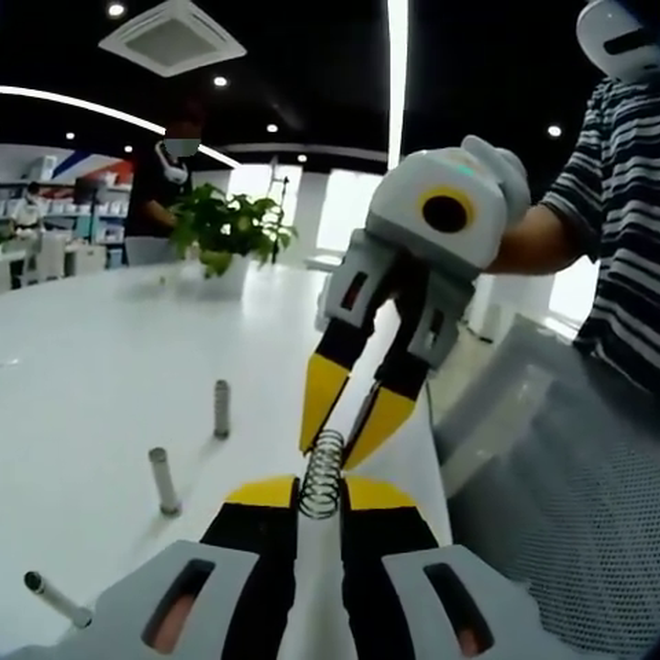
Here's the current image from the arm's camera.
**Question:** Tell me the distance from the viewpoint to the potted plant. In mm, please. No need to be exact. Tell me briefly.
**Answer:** Close to 726 mm.

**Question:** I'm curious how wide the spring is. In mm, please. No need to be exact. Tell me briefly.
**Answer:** Approximately 14 mm.

